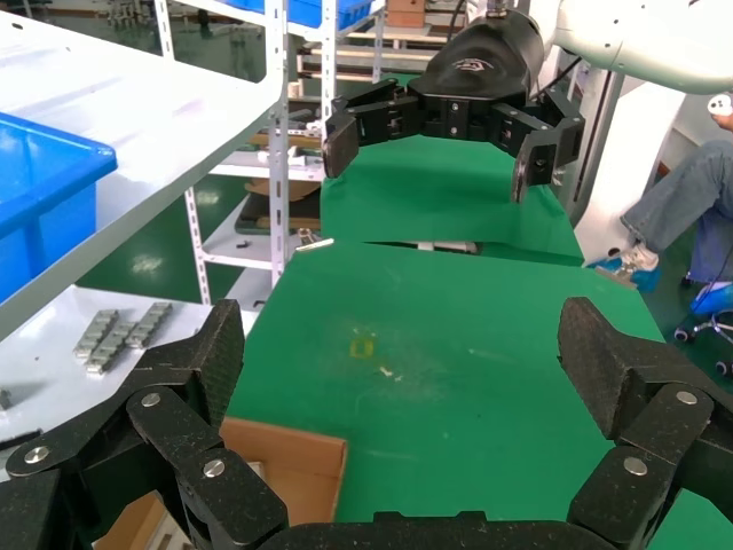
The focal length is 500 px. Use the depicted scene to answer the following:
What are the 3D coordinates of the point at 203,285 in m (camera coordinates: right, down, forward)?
(-0.604, 0.041, 1.840)

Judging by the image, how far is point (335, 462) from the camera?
500mm

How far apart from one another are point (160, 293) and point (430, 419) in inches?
69.70

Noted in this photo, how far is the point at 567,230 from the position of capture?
133.8 cm

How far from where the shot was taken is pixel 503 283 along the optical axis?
2.744 feet

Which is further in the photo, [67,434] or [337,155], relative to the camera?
[337,155]

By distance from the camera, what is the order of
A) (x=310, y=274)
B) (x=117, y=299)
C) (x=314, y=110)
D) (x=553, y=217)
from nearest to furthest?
(x=310, y=274) → (x=117, y=299) → (x=553, y=217) → (x=314, y=110)

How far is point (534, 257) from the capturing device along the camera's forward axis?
1.387m

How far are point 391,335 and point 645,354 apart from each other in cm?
59.5

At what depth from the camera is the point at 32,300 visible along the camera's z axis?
31.5 cm

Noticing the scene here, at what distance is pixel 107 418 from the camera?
0.328ft

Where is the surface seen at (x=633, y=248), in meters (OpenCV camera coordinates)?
(1.010, -0.101, 1.877)

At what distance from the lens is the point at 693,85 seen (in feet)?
1.640

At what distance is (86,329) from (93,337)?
5.7cm

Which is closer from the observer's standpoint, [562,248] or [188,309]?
[188,309]

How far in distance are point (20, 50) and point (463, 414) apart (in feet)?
2.486

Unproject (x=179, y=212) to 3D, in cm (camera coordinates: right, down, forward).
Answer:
(-101.1, -33.7, 268.7)

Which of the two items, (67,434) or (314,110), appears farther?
(314,110)

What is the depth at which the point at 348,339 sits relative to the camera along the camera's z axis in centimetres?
70.0

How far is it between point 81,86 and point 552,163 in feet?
1.985

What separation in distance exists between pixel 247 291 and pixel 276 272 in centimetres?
118.6

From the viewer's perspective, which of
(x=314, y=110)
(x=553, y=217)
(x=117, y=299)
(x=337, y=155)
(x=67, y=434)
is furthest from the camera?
(x=314, y=110)

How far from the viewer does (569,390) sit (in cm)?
63.7
